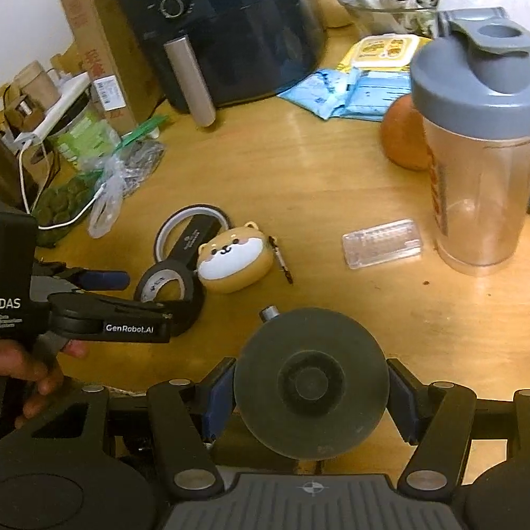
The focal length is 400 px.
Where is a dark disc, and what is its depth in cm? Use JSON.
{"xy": [312, 383], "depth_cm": 13.0}
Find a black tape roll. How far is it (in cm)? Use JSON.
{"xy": [186, 309], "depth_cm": 33.5}
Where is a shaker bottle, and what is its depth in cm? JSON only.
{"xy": [485, 90], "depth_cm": 16.6}
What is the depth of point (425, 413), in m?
0.096
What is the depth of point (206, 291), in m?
0.374
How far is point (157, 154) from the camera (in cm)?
53.4
